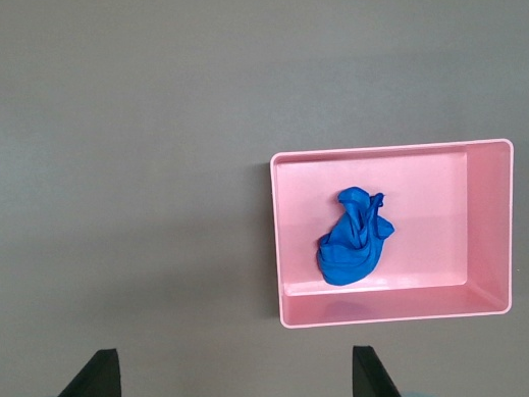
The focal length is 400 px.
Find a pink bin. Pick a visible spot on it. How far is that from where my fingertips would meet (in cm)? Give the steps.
Where the fingertips would meet: pixel (236, 354), depth ≈ 16.4 cm
Pink bin: pixel (391, 316), depth ≈ 55.1 cm
Forward = object depth - fingertip depth = 55.1 - 16.4 = 38.7 cm
Right of the fingertips ≈ 19.2 cm
Down from the fingertips ≈ 8.9 cm
Distance = sqrt(forward^2 + right^2 + down^2) = sqrt(38.7^2 + 19.2^2 + 8.9^2) = 44.1 cm
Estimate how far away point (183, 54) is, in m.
0.595
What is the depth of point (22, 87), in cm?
60.1
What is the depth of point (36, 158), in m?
0.615
